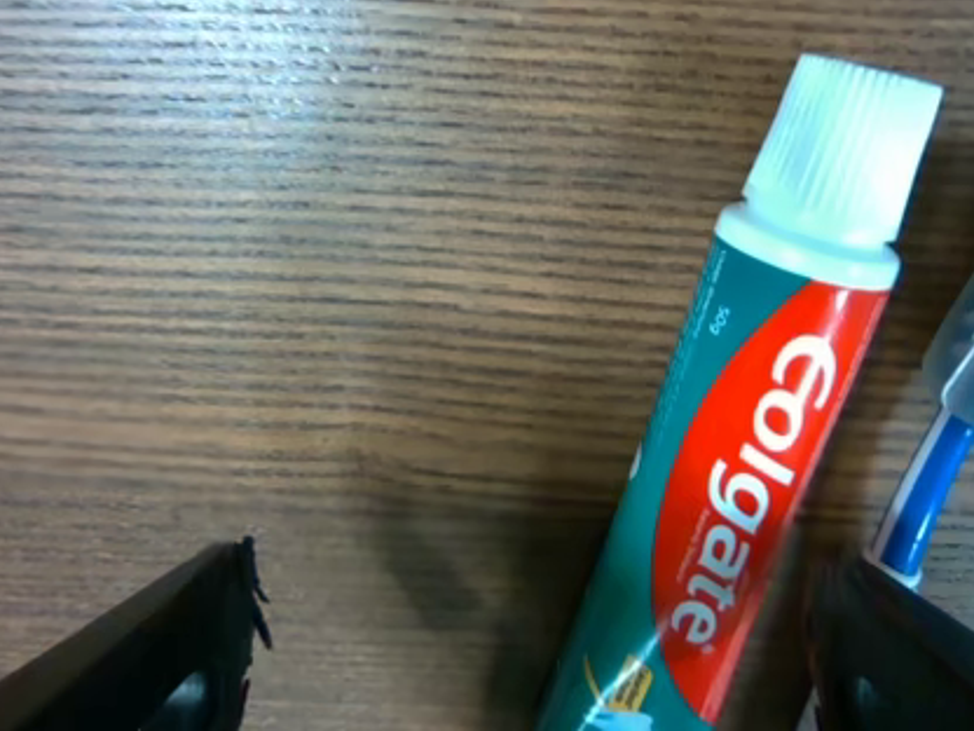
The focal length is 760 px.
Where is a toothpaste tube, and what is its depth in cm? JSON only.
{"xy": [801, 265], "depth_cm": 8.5}
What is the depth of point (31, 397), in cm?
12.0
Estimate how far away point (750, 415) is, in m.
0.09
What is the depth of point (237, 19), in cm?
10.1
